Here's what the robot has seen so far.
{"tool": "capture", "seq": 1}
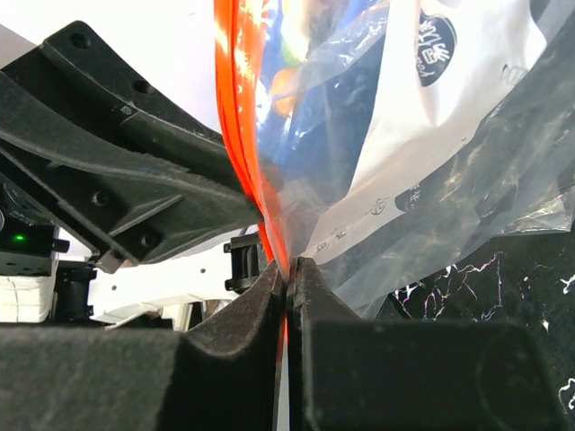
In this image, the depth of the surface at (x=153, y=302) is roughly 48.5 cm.
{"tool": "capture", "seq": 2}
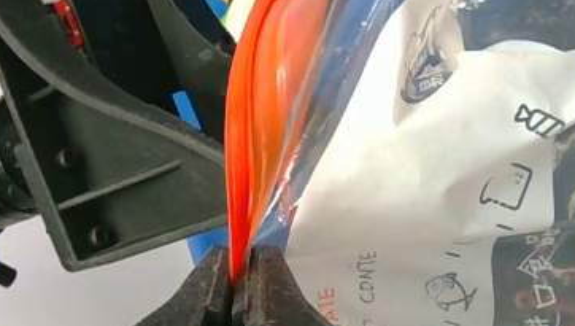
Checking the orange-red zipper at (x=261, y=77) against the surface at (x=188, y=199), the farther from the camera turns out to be the surface at (x=188, y=199).
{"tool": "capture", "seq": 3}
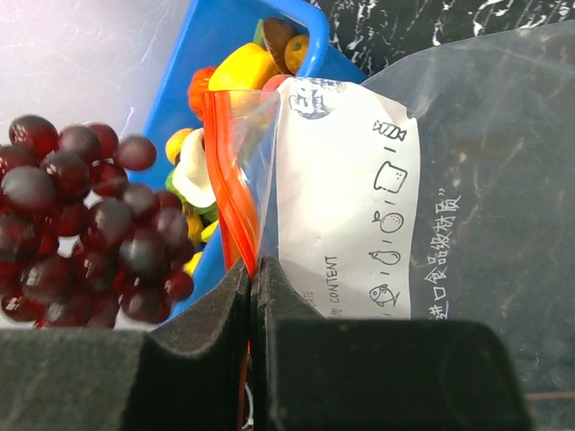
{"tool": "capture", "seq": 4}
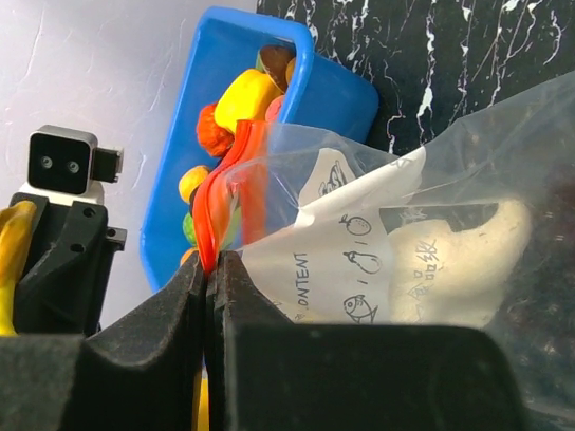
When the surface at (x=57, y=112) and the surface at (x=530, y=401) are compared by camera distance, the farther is the surface at (x=57, y=112).
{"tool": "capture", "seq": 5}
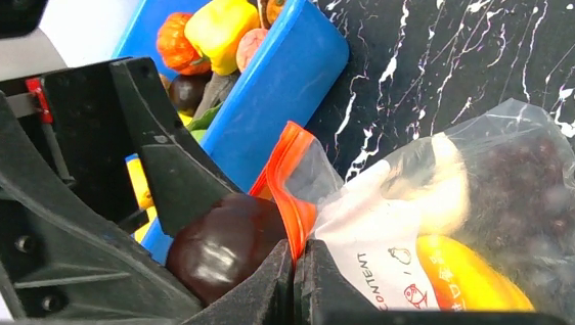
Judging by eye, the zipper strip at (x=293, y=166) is 18.6 cm from the camera.
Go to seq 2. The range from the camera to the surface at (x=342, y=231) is 15.7 cm.
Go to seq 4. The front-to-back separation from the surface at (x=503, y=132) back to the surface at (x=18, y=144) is 28.0 cm.
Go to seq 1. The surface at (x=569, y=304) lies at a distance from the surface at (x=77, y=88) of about 31.2 cm.
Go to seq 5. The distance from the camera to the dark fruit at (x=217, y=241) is 17.9 cm.
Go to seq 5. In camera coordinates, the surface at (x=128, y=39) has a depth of 63.5 cm.
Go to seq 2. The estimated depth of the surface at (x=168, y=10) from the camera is 28.9 cm.
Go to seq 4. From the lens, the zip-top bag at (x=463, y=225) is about 31.6 cm away.
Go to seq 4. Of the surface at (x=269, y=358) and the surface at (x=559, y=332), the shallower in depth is the surface at (x=269, y=358).
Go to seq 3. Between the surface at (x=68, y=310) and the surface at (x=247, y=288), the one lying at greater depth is the surface at (x=68, y=310).
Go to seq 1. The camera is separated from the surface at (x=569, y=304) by 24.5 cm.
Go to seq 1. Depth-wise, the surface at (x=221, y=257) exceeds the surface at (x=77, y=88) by 28.8 cm.
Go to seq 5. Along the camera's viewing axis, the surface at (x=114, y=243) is 17.6 cm out.
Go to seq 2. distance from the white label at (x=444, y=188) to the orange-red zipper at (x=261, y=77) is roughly 5.0 cm
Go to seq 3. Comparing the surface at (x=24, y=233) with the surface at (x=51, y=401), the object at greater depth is the surface at (x=24, y=233).
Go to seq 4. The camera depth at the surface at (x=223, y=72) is 64.6 cm.
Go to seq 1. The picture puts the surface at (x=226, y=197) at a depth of 15.8 cm.
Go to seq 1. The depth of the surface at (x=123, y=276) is 49.4 cm.
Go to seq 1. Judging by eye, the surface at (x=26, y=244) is 27.9 cm from the camera.
